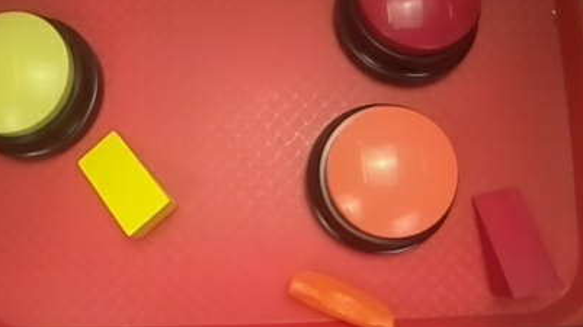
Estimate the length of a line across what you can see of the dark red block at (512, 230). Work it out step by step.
Actual size ≈ 6.7 cm
Opposite edges: (502, 189), (528, 295)
Apparent size = sqrt((528 - 502)^2 + (295 - 189)^2) = 109 px
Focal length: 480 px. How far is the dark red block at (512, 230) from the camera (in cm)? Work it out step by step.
Distance = focal length * actual size / apparent size = 480 * 6.7 / 109 = 29.5 cm
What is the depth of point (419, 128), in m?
0.270
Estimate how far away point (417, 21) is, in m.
0.278
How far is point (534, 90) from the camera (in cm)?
30.8
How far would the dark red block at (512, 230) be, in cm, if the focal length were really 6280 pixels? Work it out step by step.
Distance = focal length * actual size / apparent size = 6280 * 6.7 / 109 = 386.0 cm
